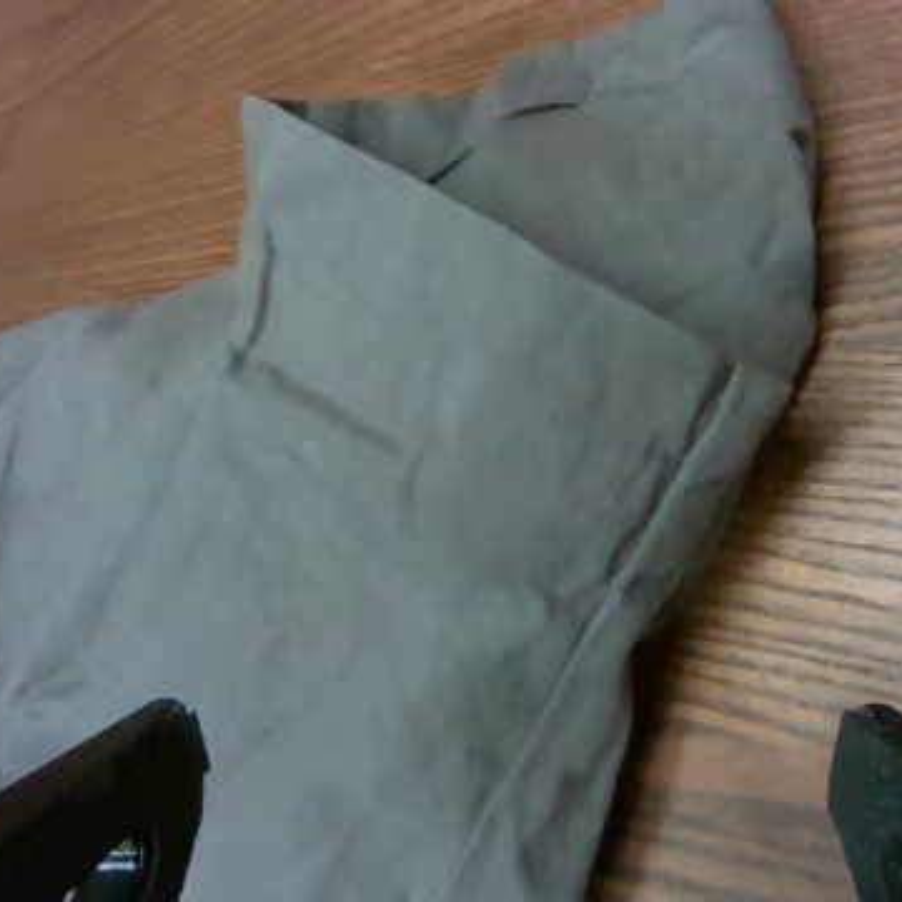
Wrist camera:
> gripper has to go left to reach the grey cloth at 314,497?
Yep
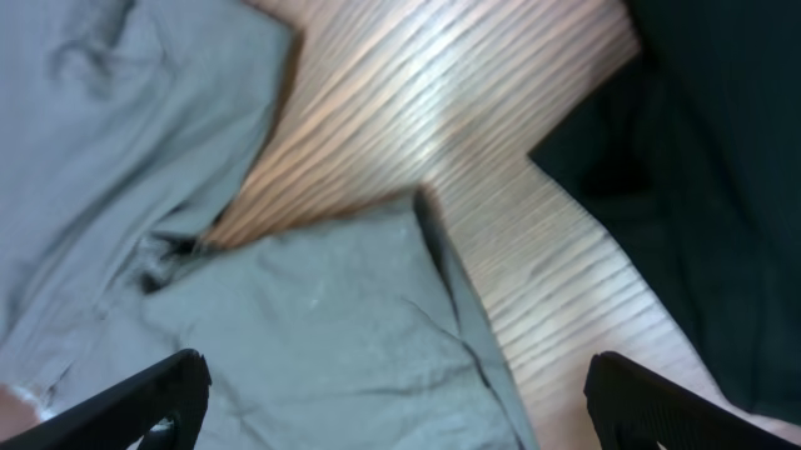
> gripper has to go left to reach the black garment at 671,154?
Nope
